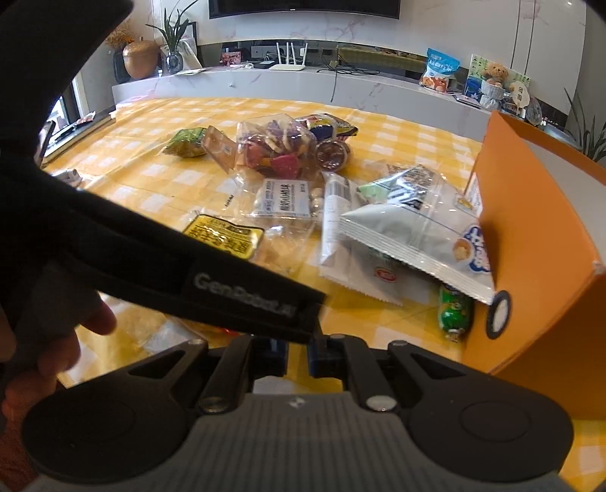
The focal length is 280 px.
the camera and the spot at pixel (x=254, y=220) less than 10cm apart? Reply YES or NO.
NO

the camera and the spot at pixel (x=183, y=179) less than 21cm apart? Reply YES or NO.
NO

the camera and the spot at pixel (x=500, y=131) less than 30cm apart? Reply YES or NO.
YES

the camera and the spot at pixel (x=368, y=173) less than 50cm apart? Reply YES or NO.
YES

